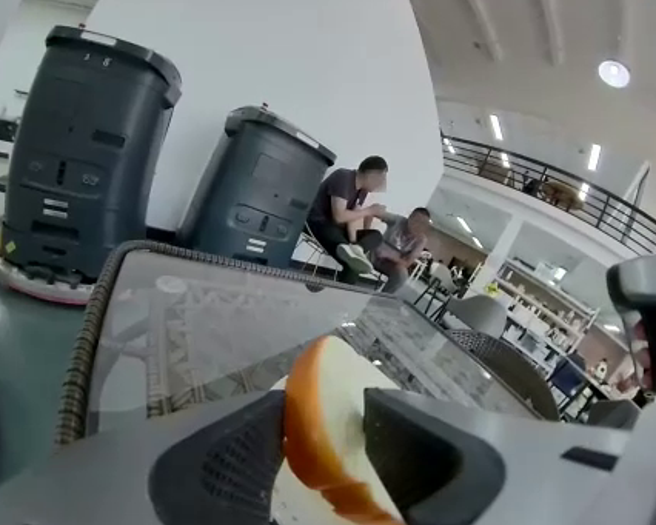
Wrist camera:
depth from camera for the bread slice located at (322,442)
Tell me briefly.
Approximately 7 cm.

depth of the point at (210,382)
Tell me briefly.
Close to 15 cm.

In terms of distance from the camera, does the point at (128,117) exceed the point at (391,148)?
no

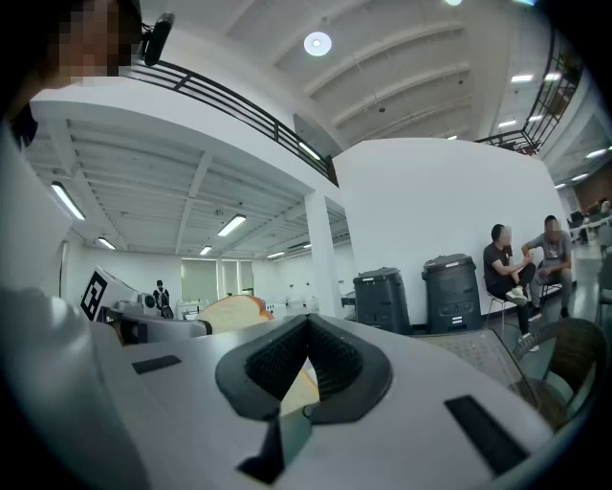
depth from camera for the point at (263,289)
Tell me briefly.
Approximately 604 cm.

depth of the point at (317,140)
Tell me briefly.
Close to 490 cm.

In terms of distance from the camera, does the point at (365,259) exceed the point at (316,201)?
yes

